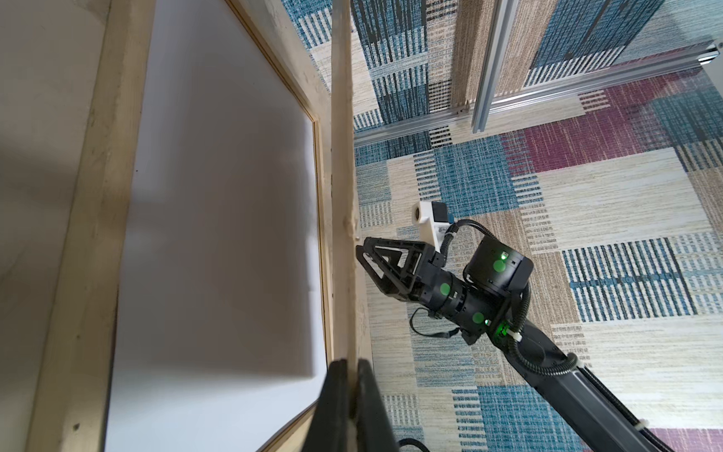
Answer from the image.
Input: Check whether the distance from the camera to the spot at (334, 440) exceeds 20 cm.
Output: no
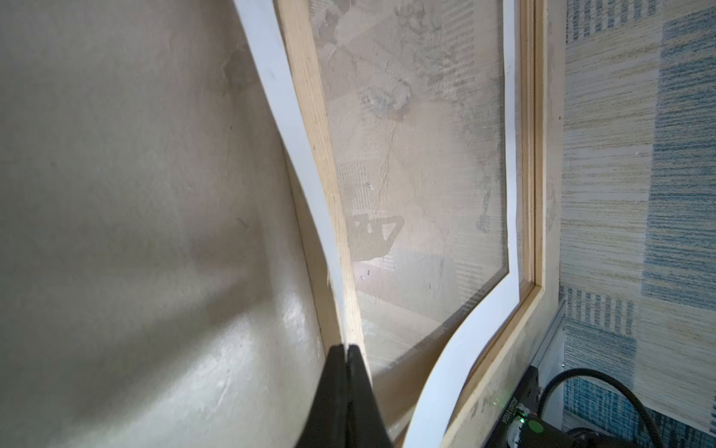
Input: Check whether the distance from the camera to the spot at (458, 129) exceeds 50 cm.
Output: no
